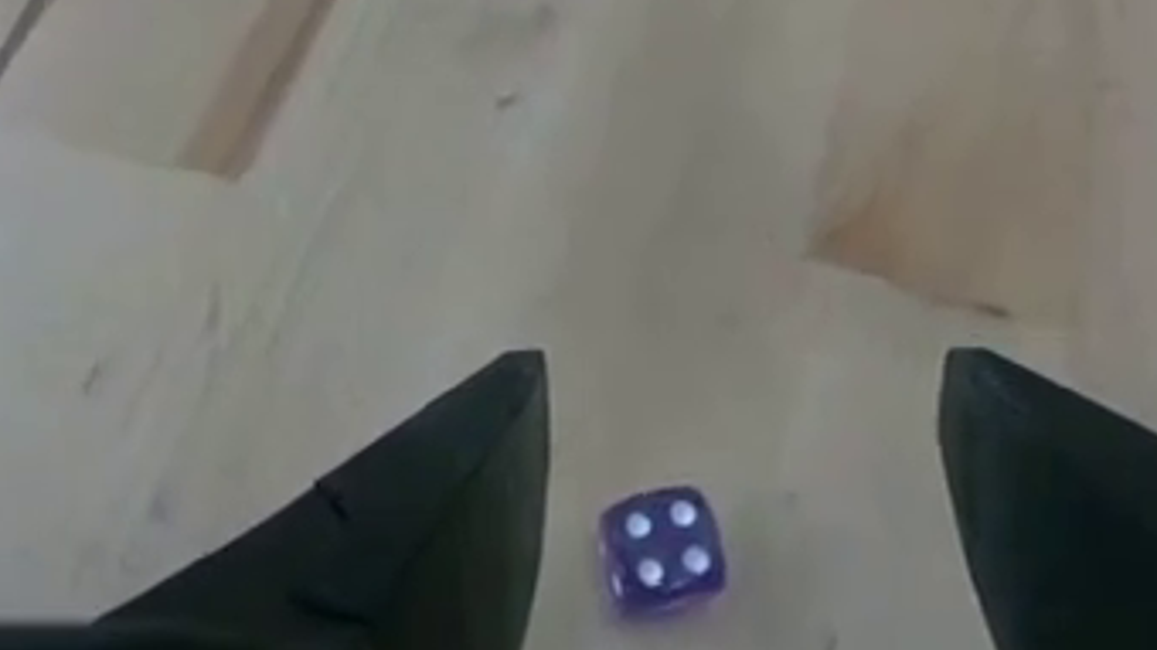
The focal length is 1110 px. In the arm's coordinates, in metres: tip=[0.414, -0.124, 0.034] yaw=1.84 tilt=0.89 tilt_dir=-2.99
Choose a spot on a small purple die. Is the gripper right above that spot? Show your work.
Small purple die: at (661, 546)
Where the gripper would land: (689, 496)
Gap right in the picture: about -0.004 m
Gap up in the picture: about -0.006 m
Picture right, in the arm's axes = (cos(yaw), sin(yaw)) = (cos(1.84), sin(1.84)) = (-0.266, 0.964)
Picture up, in the arm's axes = (-sin(yaw), cos(yaw)) = (-0.964, -0.266)
Move = gap right * picture right + gap up * picture up = -0.004 * (-0.266, 0.964) + (-0.006) * (-0.964, -0.266) = (0.007, -0.002) m
New position = tip + move = (0.414, -0.124) + (0.007, -0.002) = (0.421, -0.126) m
Distance to move = sqrt(0.007^2 + (-0.002)^2) = 0.007 m
Lined up (within 0.02 m)? 0.007 < 0.02, so yes
